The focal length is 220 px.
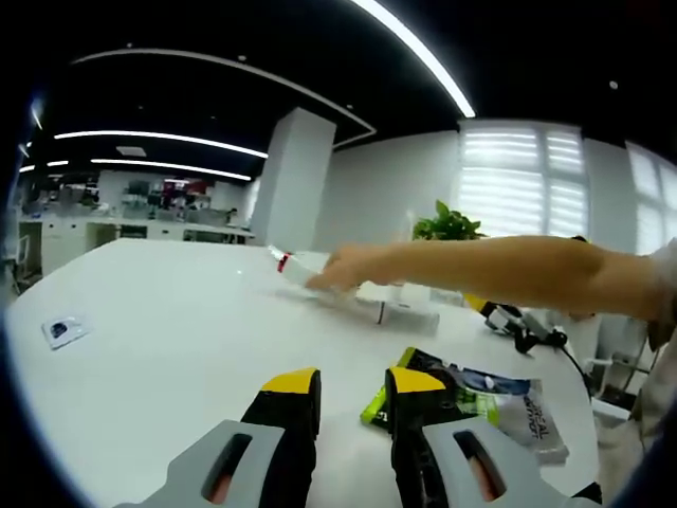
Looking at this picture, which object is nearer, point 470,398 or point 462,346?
point 470,398

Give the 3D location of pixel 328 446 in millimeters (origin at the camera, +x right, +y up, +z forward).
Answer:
(-11, -97, 92)

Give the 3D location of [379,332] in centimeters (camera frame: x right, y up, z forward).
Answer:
(3.8, -8.3, 26.9)

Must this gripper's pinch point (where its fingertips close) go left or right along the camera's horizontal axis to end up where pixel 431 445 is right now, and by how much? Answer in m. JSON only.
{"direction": "right", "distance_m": 0.026}

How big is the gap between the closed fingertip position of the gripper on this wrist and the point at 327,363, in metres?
0.07

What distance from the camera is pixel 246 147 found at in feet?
12.26

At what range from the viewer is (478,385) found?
153mm

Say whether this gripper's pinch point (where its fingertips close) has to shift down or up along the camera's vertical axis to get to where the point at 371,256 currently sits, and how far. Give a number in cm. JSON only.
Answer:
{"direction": "up", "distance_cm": 6.2}

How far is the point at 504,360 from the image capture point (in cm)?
21.0

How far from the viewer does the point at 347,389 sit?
0.15m

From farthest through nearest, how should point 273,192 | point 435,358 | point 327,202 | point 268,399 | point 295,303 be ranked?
point 327,202
point 273,192
point 295,303
point 435,358
point 268,399

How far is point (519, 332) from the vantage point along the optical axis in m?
0.26

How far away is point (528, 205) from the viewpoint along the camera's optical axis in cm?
169.4

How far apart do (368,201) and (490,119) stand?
2106 mm

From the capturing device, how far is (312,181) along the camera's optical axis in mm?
2727

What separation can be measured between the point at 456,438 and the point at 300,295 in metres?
0.34

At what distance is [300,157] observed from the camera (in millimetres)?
2527

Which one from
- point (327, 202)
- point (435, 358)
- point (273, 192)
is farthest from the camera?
point (327, 202)

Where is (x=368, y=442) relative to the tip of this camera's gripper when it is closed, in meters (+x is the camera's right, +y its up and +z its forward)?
(0.014, -0.049, -0.027)

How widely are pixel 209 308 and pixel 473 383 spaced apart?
1.003 feet

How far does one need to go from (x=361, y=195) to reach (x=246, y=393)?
336.8 cm

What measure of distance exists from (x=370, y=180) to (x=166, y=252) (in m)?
3.06

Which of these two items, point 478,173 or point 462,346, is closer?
point 462,346

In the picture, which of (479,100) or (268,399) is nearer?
(268,399)

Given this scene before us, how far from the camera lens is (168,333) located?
16.1 cm

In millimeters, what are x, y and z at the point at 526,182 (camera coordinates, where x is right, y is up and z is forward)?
(1872, 878, 1688)

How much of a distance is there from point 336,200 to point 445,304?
340.4 centimetres
